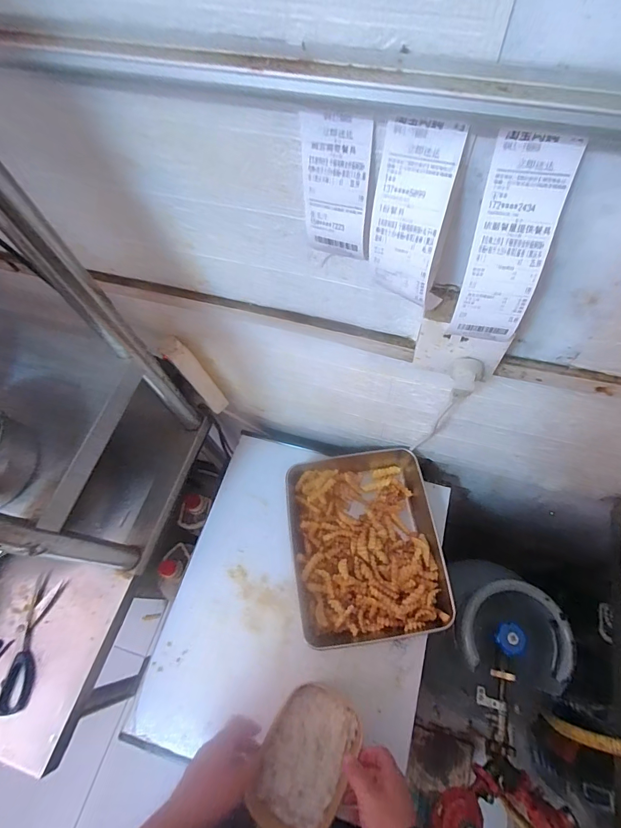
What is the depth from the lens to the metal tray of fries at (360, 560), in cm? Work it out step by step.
Edge pixels: (351, 454), (380, 641)
Actual size across the line of sight ≈ 33.0 cm
Apparent size = sqrt((380 - 351)^2 + (641 - 454)^2) = 189 px
Focal length ≈ 400 px
Depth = focal length * actual size / apparent size = 400 * 33.0 / 189 = 69.8 cm
